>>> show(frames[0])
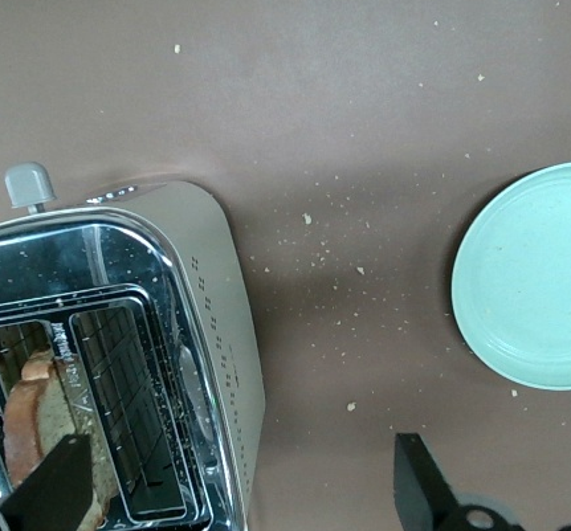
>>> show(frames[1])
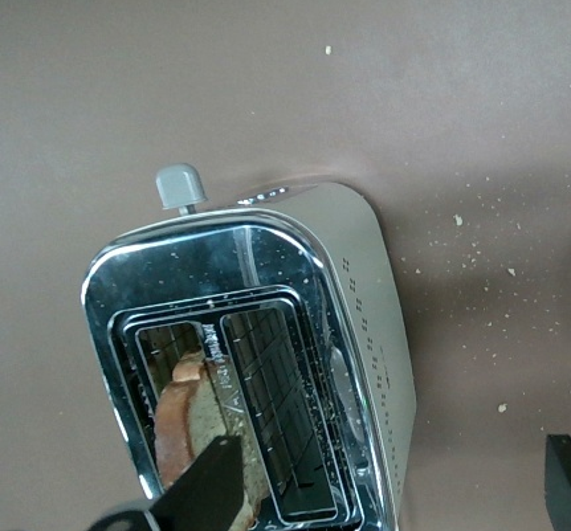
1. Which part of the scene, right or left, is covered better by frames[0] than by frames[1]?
right
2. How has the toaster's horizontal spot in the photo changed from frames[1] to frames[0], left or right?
left
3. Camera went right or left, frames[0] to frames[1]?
left
